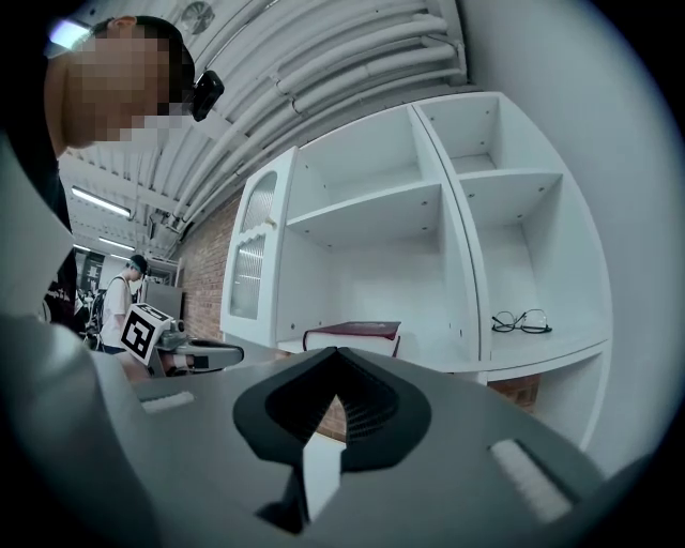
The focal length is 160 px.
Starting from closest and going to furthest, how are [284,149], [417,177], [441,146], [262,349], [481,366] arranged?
1. [481,366]
2. [441,146]
3. [417,177]
4. [262,349]
5. [284,149]

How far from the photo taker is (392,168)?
1.813ft

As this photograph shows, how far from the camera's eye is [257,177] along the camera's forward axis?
562 mm

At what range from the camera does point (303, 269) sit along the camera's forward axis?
47.4cm

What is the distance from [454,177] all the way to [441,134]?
12.33 inches

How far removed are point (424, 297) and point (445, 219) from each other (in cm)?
23.7

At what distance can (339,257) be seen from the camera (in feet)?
1.95

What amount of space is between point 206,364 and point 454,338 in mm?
451

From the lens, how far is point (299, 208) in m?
0.48

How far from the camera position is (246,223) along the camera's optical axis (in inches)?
20.55

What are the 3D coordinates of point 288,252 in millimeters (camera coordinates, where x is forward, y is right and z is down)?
(424, -146, -51)

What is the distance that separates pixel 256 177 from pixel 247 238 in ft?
0.98

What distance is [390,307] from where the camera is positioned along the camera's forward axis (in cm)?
47.9

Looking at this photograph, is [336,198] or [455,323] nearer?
[455,323]

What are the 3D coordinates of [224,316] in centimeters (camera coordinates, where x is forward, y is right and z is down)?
(46.4, -39.8, 15.3)

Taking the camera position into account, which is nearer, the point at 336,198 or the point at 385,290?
the point at 385,290

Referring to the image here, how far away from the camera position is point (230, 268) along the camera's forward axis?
0.50 m
